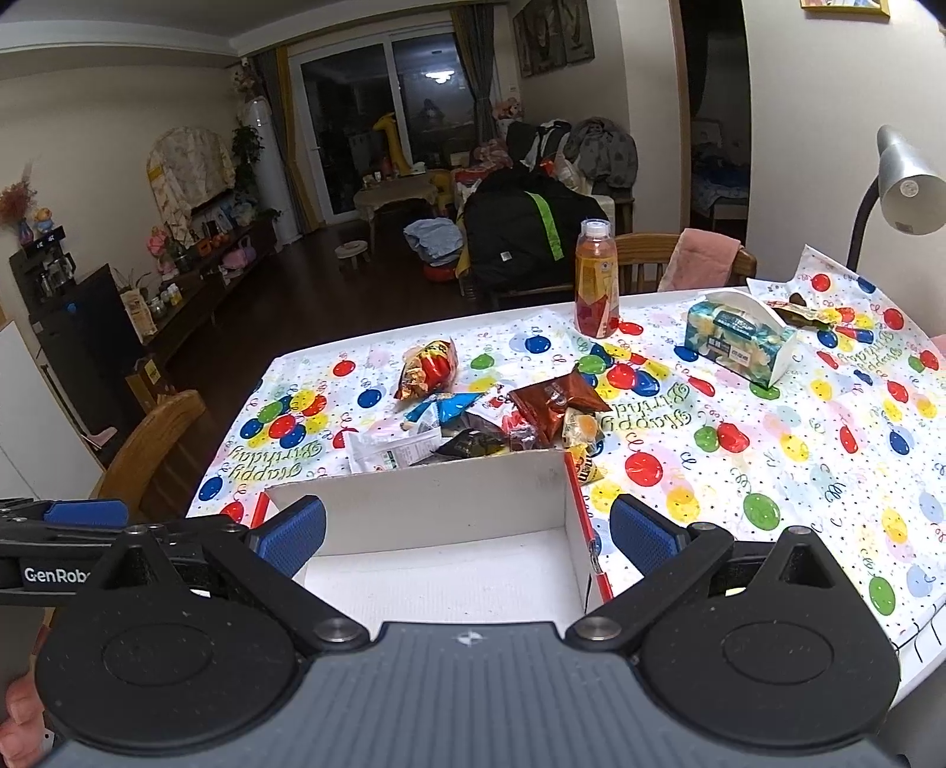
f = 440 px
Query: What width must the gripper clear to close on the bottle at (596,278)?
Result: Around 3 inches across.
